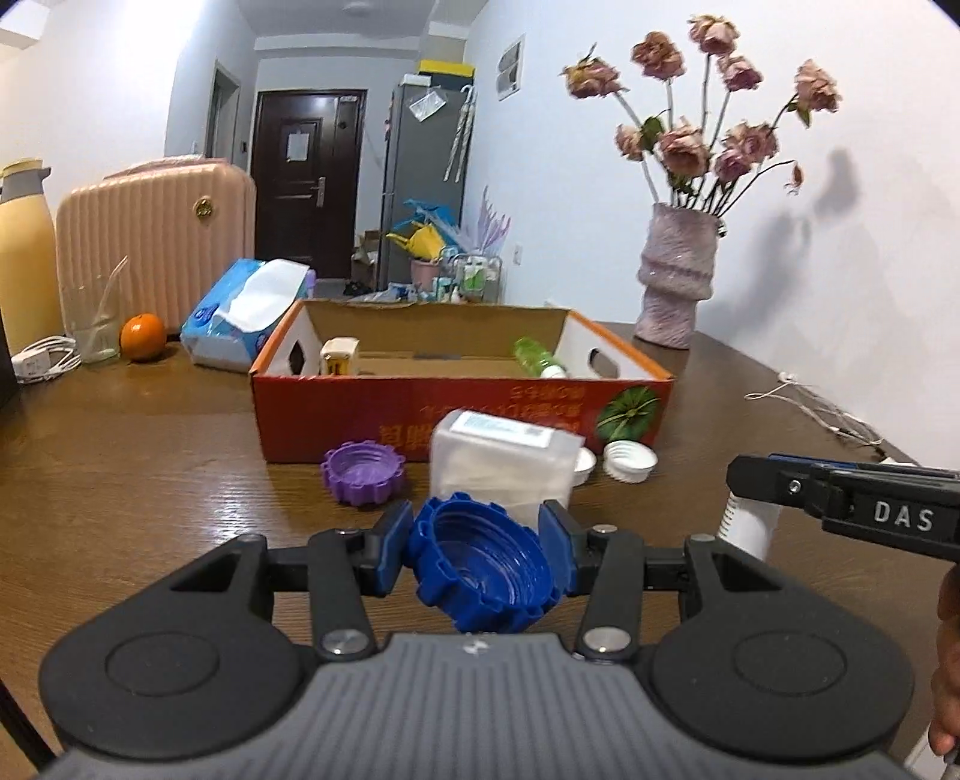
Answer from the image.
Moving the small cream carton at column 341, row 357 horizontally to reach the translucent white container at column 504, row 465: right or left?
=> right
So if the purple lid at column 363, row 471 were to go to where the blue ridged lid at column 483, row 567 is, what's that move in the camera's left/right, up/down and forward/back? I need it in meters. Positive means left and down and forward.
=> -0.078, +0.009, -0.146
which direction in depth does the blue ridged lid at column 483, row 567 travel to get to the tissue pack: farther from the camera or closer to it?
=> farther
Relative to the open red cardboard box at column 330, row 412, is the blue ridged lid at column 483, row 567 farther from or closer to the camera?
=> closer
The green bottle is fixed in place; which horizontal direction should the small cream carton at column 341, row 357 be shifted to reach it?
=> right
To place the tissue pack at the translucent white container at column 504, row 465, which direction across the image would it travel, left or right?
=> right
